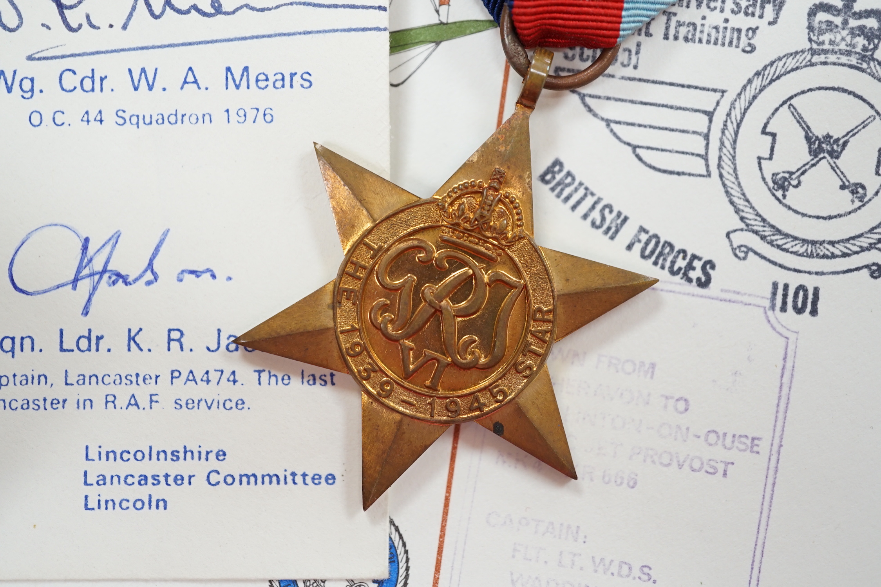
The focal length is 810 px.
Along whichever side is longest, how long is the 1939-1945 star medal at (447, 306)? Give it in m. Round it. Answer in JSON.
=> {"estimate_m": 0.05}
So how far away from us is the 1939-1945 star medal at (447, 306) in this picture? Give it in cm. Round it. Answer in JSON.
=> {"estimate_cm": 8}
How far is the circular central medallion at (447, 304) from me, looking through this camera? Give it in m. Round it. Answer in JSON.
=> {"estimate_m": 0.08}
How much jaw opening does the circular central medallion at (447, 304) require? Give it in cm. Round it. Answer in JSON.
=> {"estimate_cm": 2}
